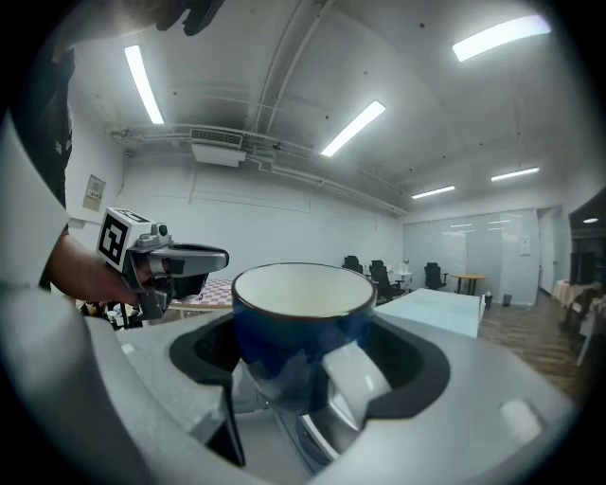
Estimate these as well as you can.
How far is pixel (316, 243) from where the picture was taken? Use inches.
141.7
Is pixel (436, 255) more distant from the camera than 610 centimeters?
No
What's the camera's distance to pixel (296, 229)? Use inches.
133.9
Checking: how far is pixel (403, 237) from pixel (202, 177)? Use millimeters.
6742
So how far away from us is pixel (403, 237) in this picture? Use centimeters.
501.5
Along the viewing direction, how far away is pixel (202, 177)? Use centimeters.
254.9
